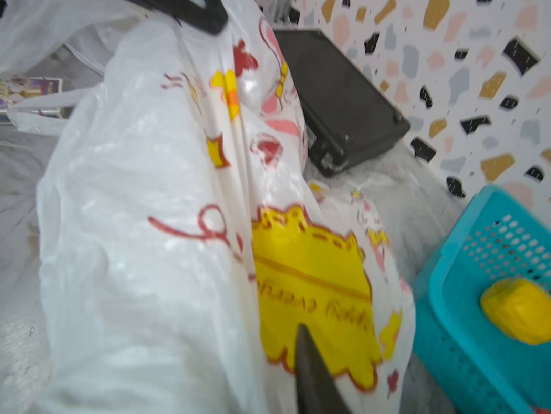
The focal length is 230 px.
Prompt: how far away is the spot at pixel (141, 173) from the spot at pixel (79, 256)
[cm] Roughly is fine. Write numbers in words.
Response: Four centimetres

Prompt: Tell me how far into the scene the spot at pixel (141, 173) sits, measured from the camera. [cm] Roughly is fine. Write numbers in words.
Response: Eleven centimetres

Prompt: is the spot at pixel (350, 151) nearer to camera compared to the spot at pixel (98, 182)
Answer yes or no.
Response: No

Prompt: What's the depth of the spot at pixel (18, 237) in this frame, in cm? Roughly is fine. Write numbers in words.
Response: Twenty-two centimetres

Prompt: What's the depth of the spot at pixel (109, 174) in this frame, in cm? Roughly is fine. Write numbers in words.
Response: Eleven centimetres

